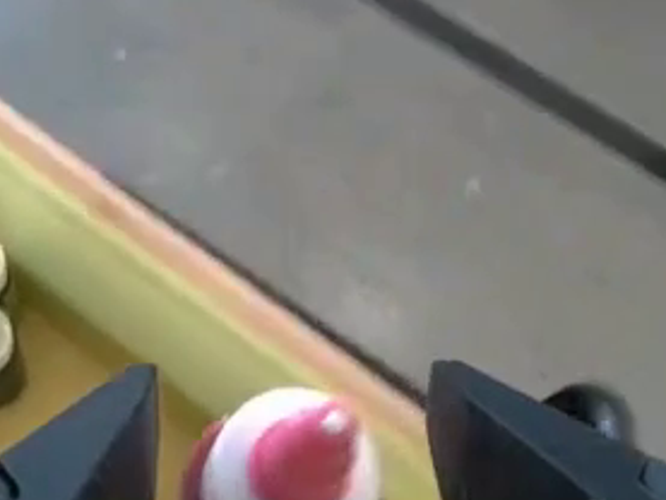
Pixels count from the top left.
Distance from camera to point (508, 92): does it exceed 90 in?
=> no
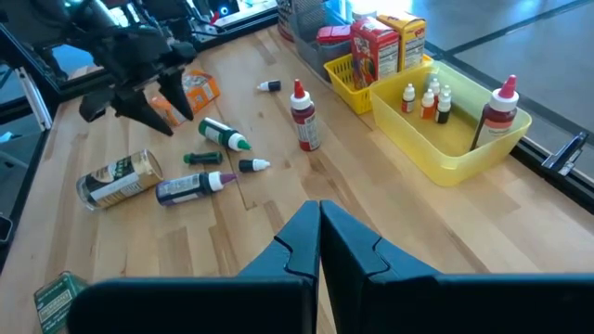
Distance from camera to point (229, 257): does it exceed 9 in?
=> yes
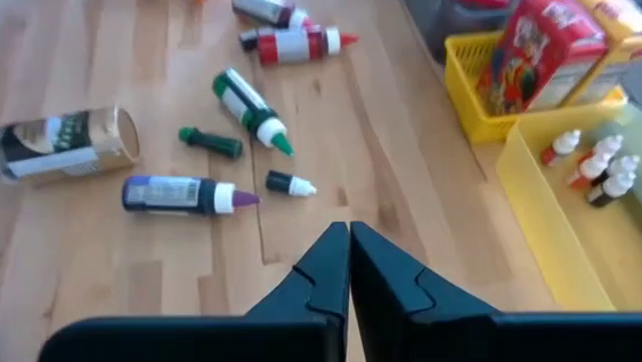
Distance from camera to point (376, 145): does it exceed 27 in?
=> no
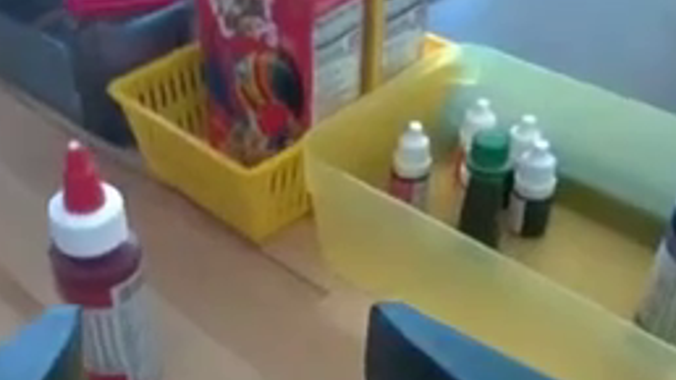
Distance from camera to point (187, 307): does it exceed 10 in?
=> yes
